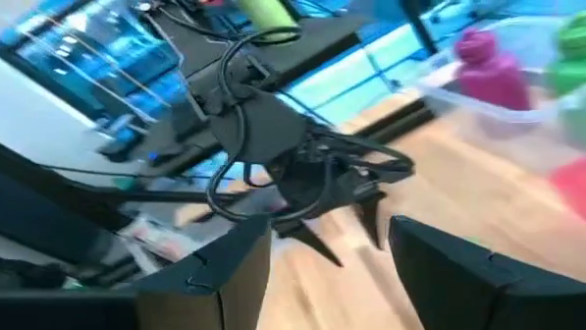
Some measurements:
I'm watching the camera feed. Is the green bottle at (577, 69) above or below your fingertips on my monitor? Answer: above
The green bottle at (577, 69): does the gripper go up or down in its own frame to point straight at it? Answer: up
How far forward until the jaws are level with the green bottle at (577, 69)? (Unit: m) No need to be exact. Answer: 0.25
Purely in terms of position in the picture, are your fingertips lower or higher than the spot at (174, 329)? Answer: higher
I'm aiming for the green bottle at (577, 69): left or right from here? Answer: right
